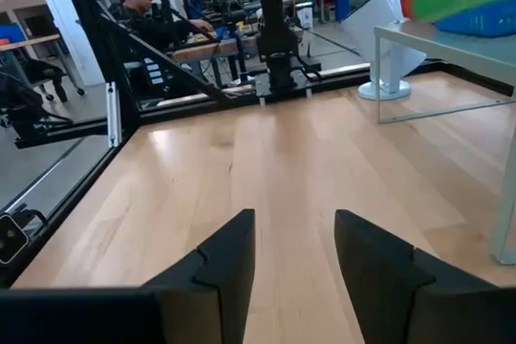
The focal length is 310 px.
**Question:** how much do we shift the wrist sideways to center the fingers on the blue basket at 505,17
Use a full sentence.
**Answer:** Lining my fingers up with the blue basket at 505,17 takes a sideways move of 185 mm right.

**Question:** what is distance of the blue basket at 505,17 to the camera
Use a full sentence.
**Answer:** The camera's distance to the blue basket at 505,17 comes out to 255 mm.

